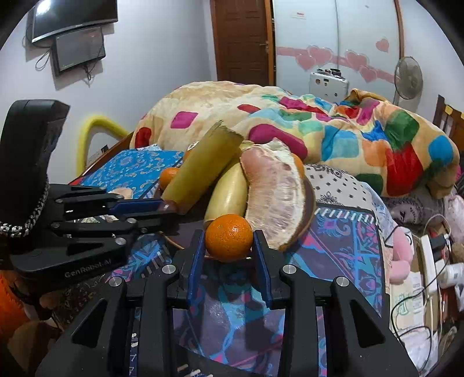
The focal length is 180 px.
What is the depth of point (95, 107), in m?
0.94
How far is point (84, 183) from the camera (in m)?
0.30
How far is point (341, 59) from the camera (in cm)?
116.0
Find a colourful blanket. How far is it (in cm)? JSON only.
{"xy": [366, 136], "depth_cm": 42.2}
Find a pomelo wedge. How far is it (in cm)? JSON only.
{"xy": [276, 189], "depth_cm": 14.6}
